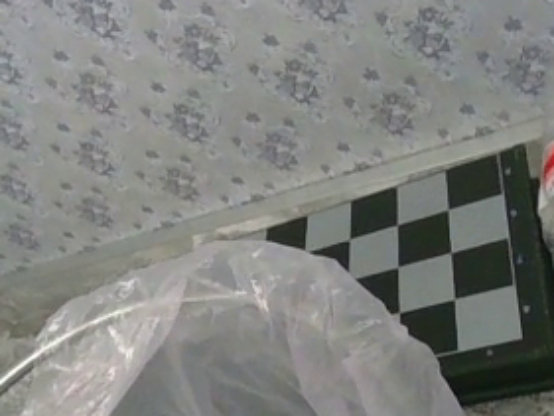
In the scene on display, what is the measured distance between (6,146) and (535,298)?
53.4cm

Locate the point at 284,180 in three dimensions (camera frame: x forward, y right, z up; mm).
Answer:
(759, 7, 25)

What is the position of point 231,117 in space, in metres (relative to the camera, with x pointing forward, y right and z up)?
(0.707, -0.041, 0.080)

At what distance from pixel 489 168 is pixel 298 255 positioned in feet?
1.163

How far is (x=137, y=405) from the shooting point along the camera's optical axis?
0.303 m

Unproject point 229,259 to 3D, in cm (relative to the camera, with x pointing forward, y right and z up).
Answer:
(26.3, -1.6, -1.8)

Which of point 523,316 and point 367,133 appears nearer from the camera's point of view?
point 523,316

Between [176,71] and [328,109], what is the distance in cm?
13.4

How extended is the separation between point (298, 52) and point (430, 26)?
106mm

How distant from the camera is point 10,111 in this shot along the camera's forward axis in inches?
29.03

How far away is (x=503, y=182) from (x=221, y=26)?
252mm

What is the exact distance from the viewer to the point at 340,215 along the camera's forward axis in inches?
24.53

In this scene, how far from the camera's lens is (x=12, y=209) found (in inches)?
33.62

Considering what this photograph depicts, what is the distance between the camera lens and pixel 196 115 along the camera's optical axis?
71.1 cm

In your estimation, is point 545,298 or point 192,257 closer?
point 192,257

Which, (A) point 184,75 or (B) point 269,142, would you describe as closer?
(A) point 184,75

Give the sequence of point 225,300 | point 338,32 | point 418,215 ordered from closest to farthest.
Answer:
1. point 225,300
2. point 418,215
3. point 338,32

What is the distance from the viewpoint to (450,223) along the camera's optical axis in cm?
55.8

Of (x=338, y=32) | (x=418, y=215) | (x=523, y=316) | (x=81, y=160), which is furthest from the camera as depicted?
(x=81, y=160)

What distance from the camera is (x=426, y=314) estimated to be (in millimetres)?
519

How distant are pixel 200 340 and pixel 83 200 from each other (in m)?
0.576

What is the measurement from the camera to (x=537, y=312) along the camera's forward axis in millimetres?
477

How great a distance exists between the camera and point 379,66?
2.105 ft
